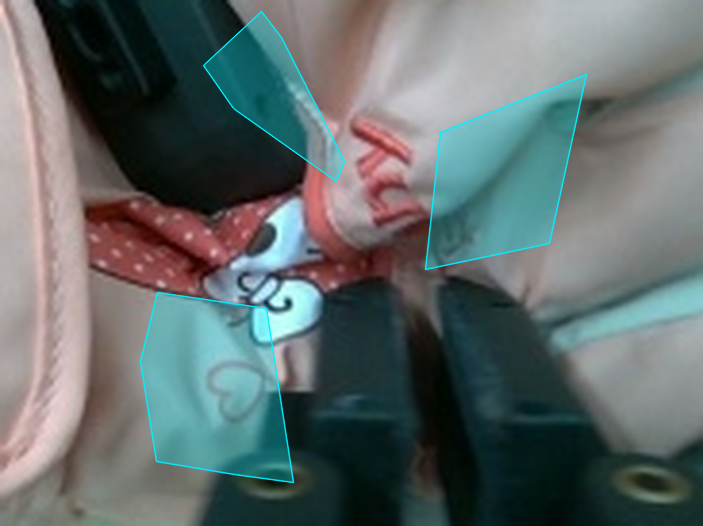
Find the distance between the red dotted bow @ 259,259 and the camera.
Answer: About 9.3 cm.
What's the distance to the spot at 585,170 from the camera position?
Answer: About 9.1 cm.
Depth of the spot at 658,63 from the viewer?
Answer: About 8.3 cm.
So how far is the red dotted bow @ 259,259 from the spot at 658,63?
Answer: About 4.6 cm.
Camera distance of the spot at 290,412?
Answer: About 8.0 cm.
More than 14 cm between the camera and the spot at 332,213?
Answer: No.
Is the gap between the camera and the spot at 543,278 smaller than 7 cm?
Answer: No.
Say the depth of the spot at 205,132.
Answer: About 8.3 cm.
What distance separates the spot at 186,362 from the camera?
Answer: About 9.0 cm.
